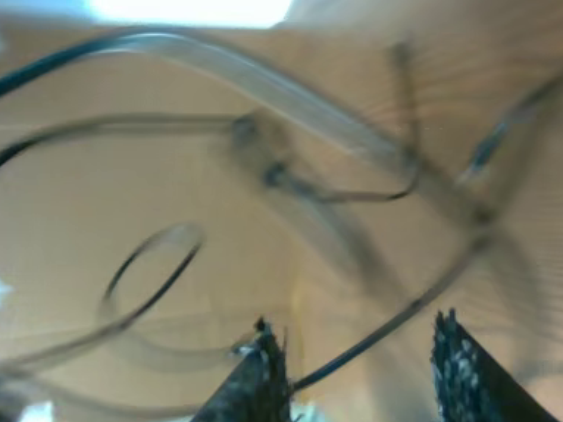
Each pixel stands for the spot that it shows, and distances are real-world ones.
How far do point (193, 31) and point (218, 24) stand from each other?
54mm

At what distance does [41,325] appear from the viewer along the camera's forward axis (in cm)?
93.4

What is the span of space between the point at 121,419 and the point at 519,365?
83.2 centimetres

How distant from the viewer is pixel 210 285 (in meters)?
0.992

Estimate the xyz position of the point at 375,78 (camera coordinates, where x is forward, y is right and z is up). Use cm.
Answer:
(53.7, 10.9, 15.3)

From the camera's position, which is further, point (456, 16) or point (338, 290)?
point (338, 290)

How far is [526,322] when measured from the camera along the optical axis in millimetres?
316

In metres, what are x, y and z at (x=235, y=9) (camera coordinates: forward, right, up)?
(0.956, -0.088, 0.401)

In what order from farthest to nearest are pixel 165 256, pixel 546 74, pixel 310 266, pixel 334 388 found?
1. pixel 165 256
2. pixel 310 266
3. pixel 334 388
4. pixel 546 74

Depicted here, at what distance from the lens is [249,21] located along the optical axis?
100.5 cm

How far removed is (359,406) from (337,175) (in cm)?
33.7

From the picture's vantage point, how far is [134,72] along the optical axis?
3.217 ft

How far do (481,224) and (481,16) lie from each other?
158mm

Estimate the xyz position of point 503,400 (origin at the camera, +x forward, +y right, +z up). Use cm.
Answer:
(6.3, 3.1, -2.6)

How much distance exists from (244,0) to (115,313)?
0.648 metres

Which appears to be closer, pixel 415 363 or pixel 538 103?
pixel 538 103

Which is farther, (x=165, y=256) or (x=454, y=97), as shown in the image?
(x=165, y=256)

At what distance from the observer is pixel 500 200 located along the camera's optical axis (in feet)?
1.095

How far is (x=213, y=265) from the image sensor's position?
0.995 meters

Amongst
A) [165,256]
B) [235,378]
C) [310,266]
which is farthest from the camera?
[165,256]

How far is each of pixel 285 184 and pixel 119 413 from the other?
1.792 feet

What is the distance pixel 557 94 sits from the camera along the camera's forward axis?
0.270 m

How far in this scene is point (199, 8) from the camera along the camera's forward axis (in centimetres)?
94.8
